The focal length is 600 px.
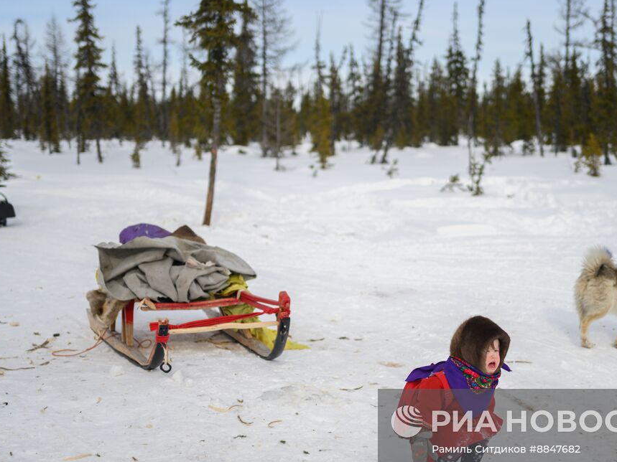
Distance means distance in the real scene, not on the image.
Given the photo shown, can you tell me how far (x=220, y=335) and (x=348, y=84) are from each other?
51.6 m

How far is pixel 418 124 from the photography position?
53.2m

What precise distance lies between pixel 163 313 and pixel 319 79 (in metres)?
36.2

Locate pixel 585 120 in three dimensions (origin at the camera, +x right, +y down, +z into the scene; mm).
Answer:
(18612, -7450, 38387)

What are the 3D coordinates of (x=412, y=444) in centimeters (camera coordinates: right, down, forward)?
(75, 153, 422)

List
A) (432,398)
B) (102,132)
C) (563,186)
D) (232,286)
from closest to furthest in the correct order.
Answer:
(432,398)
(232,286)
(563,186)
(102,132)

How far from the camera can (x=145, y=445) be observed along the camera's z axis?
484 centimetres

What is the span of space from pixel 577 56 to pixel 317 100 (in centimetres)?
1917

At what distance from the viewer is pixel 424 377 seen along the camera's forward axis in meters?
4.03

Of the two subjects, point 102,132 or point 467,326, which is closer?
point 467,326

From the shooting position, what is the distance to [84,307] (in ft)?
30.4

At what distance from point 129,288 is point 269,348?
1718 mm

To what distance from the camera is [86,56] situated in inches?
1548

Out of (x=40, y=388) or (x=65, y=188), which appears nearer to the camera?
(x=40, y=388)

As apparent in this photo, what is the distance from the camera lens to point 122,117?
209ft

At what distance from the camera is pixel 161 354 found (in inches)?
251

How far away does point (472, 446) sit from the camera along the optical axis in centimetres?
420

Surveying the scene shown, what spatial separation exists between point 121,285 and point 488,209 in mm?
15824

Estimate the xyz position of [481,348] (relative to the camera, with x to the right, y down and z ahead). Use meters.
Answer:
(1.14, 0.78, 3.84)

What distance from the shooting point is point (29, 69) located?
5980cm

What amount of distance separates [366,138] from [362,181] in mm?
22213

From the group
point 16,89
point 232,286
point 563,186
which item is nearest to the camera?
point 232,286
